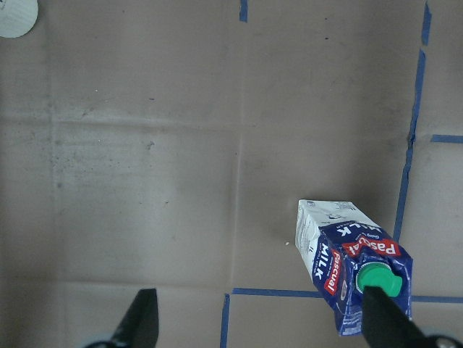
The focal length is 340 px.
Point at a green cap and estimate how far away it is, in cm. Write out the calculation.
Position in the image: (373, 273)
Opposite edges: (357, 275), (402, 282)
Span in pixels = sqrt((402 - 357)^2 + (282 - 275)^2) = 46 px
True span: about 3.8 cm
Depth = focal length * true span / span in pixels = 340 * 3.8 / 46 = 28.1 cm
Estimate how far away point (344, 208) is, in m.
0.44
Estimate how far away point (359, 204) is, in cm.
46.5
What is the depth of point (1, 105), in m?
0.43
